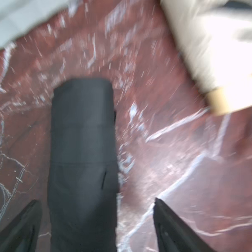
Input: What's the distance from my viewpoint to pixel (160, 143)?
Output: approximately 16.3 cm
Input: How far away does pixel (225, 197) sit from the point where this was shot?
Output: approximately 16.7 cm
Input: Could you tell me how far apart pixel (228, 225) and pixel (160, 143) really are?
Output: approximately 9.7 cm
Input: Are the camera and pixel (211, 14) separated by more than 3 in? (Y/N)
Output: Y
